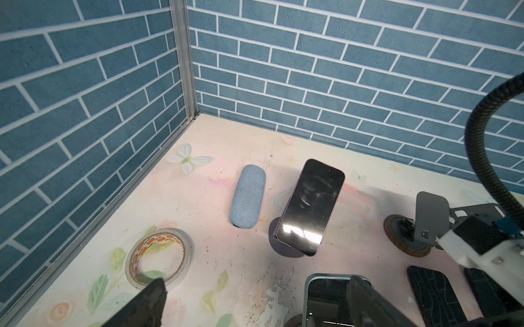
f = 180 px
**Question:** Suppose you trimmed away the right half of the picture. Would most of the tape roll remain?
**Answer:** yes

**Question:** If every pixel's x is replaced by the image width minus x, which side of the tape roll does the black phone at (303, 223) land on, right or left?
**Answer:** left

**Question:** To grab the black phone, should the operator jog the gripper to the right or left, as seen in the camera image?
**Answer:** right

